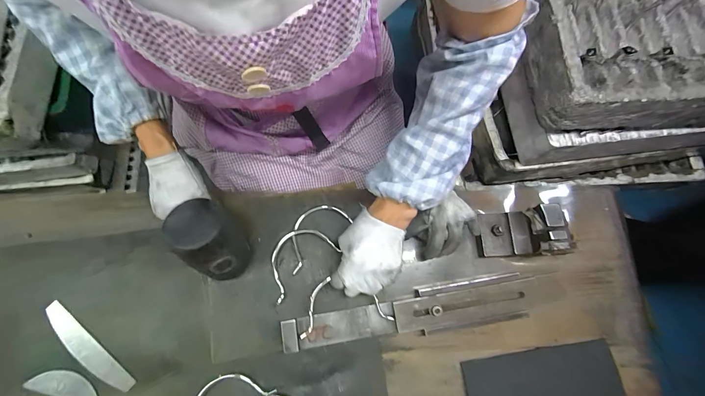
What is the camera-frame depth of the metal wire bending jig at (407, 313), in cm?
41.9
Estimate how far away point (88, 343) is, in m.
0.405
